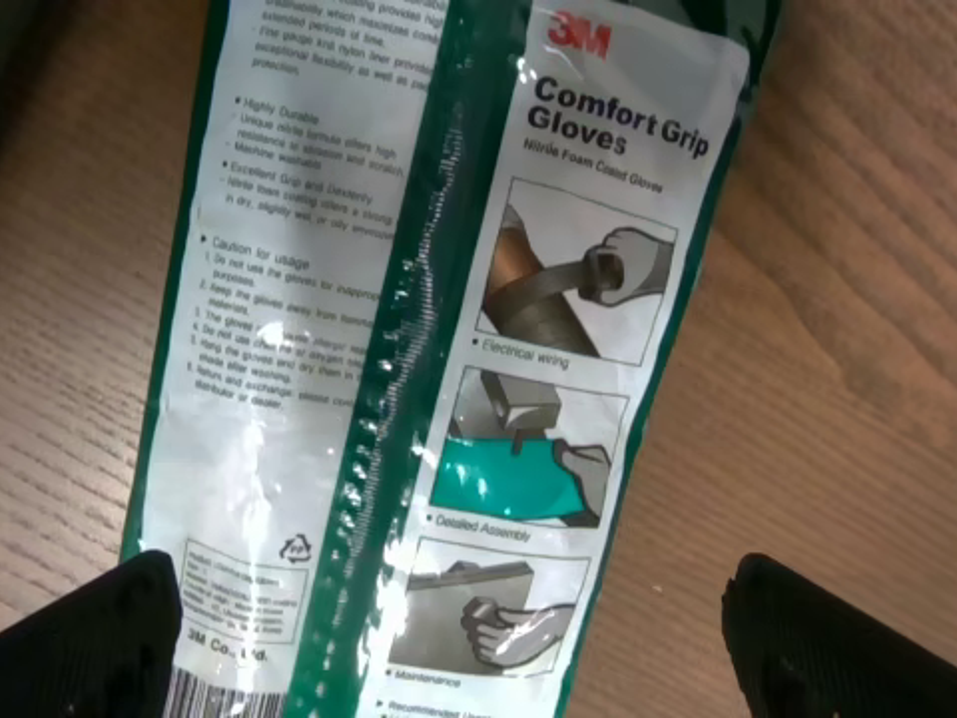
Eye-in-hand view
In gripper coordinates, the vertical delta from the gripper's pointing axis to the packet located at <457, 160> is 4.7 cm up.
Along the gripper's pointing direction, the packet located at <457, 160> lies ahead of the fingertips by 8.9 cm.
Relative to the jaws, the side-to-side position of the packet located at <457, 160> is 0.3 cm to the right.
